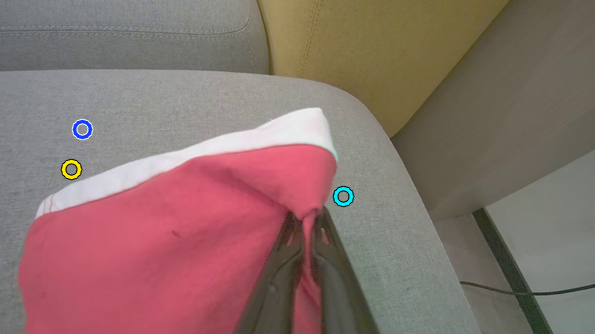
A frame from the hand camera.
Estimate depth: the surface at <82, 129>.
About 20 cm

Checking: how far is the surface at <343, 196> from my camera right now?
About 22 cm

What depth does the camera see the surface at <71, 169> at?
About 18 cm

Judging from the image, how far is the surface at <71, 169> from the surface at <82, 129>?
About 4 cm

